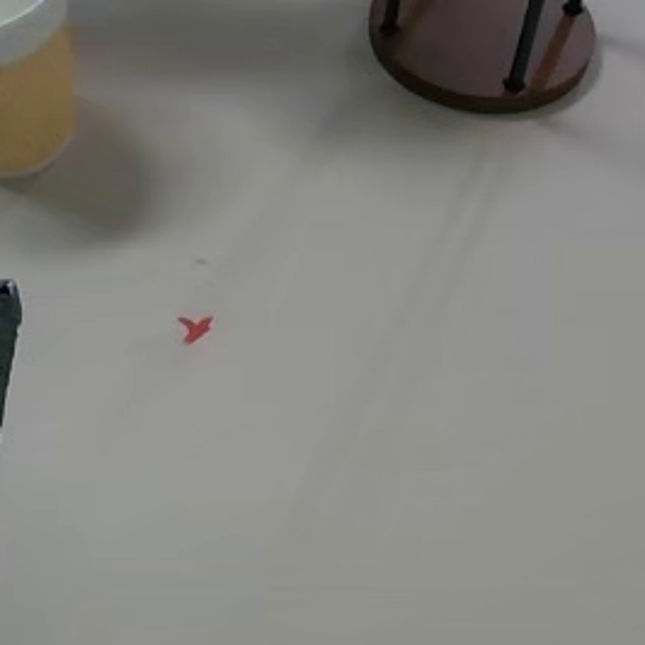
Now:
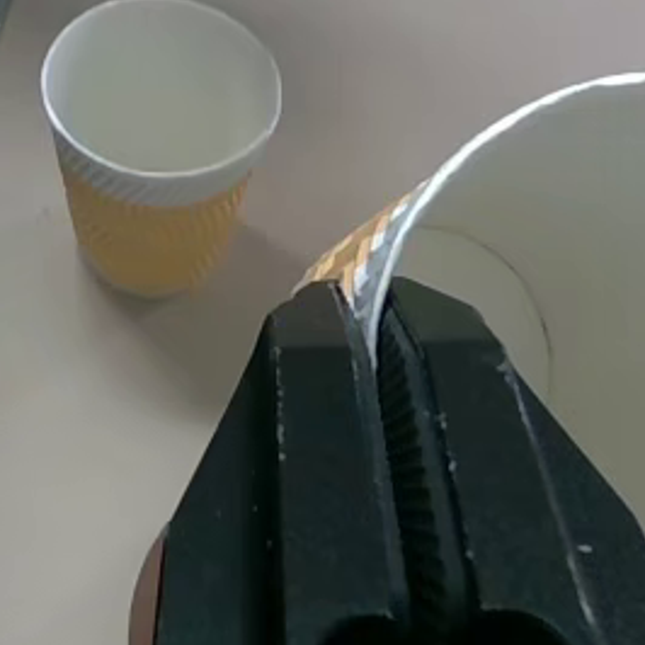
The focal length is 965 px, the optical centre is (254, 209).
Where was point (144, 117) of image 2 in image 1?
out of view
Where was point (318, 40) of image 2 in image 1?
out of view
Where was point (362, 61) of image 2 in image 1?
out of view
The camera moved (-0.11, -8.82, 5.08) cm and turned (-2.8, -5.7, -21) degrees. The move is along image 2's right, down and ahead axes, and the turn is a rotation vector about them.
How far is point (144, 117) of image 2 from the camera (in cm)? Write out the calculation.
In image 1: out of view, so can't triangulate
Depth ≈ 33.3 cm
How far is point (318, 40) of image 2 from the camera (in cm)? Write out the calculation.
In image 1: out of view, so can't triangulate
Depth ≈ 42.6 cm
